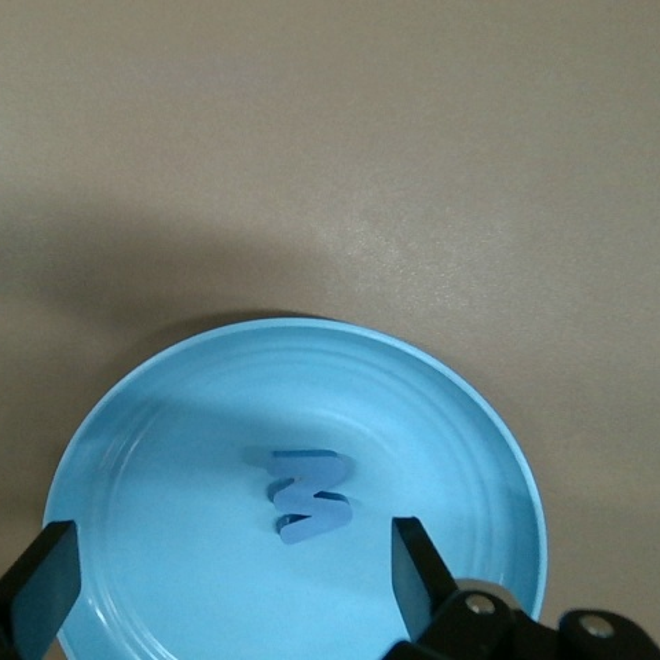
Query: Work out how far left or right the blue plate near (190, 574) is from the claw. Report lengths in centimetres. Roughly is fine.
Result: left 2 centimetres
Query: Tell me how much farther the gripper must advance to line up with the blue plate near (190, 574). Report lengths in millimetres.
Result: 60 millimetres
